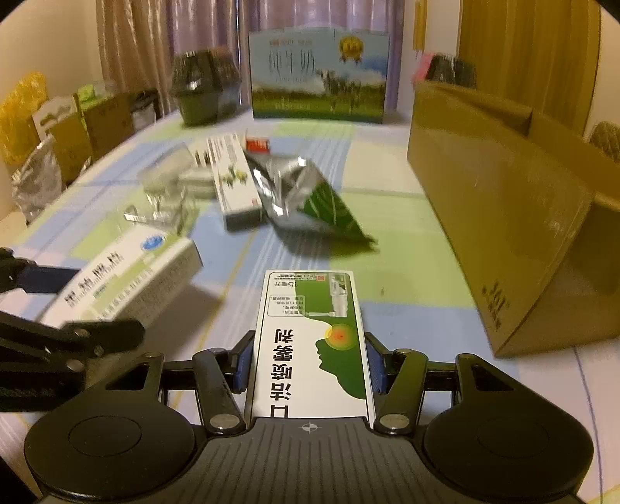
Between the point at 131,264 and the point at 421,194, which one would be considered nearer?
the point at 131,264

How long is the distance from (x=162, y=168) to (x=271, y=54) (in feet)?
1.135

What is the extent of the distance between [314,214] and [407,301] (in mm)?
99

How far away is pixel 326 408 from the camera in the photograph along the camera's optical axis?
0.329 feet

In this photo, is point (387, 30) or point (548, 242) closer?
point (548, 242)

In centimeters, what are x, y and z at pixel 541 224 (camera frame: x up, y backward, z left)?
(2.4, -12.0, -12.7)

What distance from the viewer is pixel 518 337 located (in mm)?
148

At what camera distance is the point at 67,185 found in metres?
0.875

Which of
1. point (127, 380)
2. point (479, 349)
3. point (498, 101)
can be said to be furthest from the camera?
point (498, 101)

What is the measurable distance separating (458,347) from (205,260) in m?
0.214

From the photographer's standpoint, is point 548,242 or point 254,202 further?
point 254,202

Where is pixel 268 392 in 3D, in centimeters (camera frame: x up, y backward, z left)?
(-4.8, -10.5, 1.6)

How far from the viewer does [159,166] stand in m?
0.298

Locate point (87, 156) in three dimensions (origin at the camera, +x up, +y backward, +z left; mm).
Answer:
(461, -869, 908)

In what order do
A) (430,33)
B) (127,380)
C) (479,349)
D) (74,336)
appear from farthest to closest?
(430,33) → (479,349) → (74,336) → (127,380)

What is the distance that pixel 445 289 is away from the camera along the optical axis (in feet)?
0.716

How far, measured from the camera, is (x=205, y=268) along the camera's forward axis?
0.236m

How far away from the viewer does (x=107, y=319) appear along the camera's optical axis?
0.415ft

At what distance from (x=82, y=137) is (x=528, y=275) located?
1.354 m

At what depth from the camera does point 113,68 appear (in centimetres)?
120.0

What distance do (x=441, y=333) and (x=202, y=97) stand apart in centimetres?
58.7

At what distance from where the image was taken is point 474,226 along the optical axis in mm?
205

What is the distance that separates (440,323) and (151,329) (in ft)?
0.693
